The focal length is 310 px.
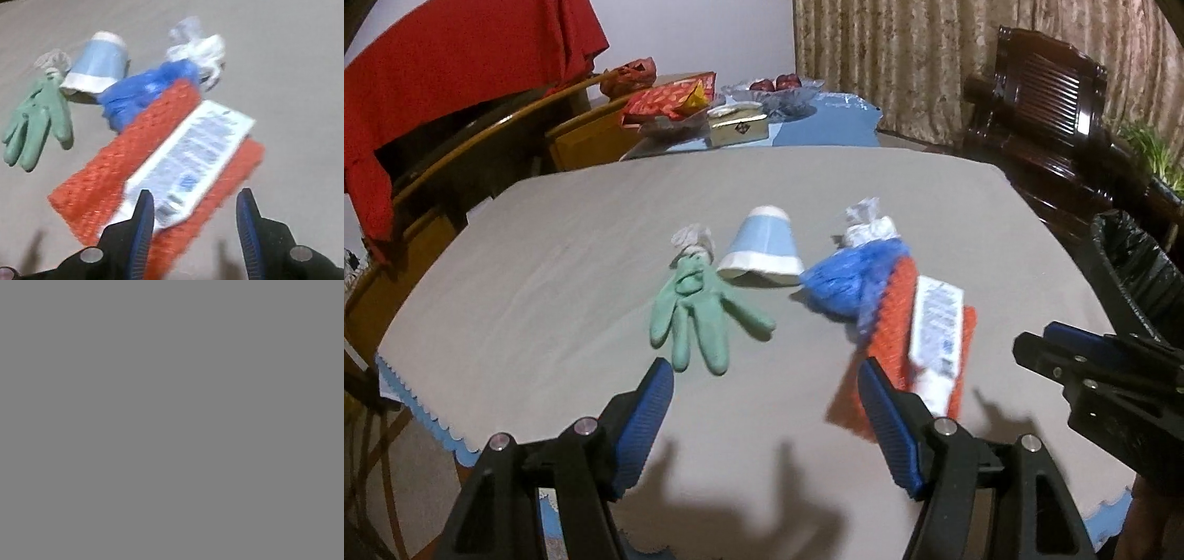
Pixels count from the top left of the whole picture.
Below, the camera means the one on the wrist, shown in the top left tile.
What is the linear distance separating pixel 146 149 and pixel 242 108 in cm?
9.9

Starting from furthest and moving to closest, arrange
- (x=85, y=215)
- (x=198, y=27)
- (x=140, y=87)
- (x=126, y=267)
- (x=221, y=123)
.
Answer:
(x=198, y=27)
(x=140, y=87)
(x=221, y=123)
(x=85, y=215)
(x=126, y=267)

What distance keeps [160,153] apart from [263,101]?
11.1cm

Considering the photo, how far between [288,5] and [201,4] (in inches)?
5.03

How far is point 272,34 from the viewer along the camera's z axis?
0.322m

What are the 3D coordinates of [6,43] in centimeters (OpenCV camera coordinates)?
(-35.6, -19.6, 55.5)

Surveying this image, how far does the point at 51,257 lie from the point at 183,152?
0.138 meters

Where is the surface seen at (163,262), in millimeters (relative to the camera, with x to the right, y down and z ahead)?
(-7, 81, 190)

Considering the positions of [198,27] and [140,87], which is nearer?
[140,87]

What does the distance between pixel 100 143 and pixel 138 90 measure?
0.215ft

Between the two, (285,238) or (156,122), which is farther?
(156,122)

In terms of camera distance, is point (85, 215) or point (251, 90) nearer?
point (85, 215)

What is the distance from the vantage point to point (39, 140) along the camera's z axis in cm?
30.0

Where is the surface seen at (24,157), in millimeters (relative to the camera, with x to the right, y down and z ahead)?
(-150, 19, 285)

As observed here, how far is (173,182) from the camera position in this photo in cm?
20.3

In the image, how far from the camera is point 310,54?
0.285 meters

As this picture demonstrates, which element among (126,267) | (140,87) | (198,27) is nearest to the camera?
(126,267)

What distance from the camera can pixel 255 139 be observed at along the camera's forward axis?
240 mm

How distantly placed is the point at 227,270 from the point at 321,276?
12.5 centimetres

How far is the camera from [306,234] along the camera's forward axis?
0.180 m

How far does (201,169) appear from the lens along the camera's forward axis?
20.7cm

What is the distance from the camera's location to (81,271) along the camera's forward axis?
75 mm

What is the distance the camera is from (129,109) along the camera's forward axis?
0.252m
